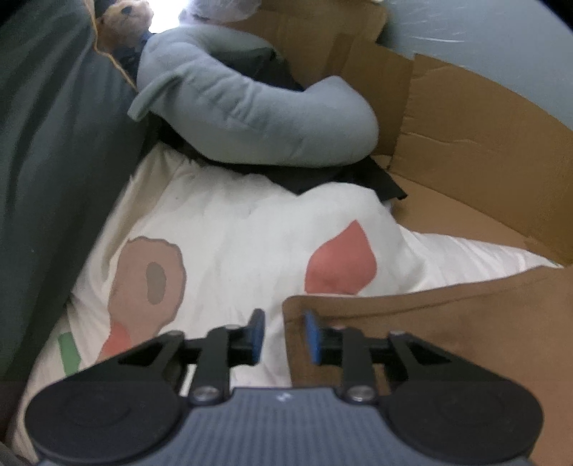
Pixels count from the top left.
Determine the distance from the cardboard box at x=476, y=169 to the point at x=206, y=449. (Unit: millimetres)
approx. 453 mm
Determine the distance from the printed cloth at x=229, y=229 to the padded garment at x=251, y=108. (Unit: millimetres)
approx. 103 mm
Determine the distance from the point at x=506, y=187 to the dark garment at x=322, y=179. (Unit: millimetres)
approx. 326 mm
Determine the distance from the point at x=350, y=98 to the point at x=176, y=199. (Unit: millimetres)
approx. 224 mm
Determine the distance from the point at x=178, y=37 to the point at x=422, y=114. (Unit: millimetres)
approx. 345 mm
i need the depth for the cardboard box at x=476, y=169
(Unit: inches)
approx. 12.7 in
